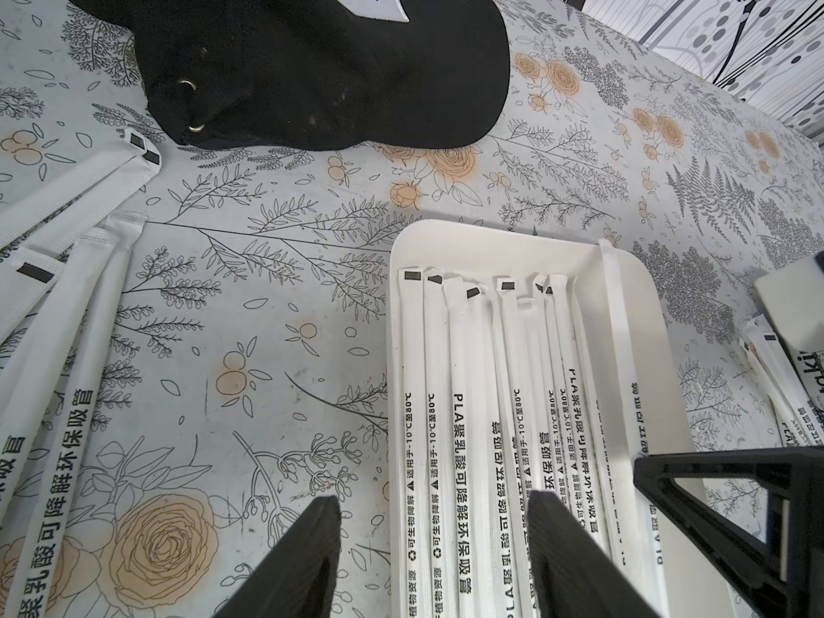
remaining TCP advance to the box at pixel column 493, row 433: 3.3 in.
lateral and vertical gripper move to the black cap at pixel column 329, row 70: Left 2.0 in and up 4.4 in.
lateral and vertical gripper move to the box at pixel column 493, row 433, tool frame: Right 1.5 in and down 2.3 in.
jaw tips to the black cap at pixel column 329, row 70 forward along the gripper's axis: 6.1 in.
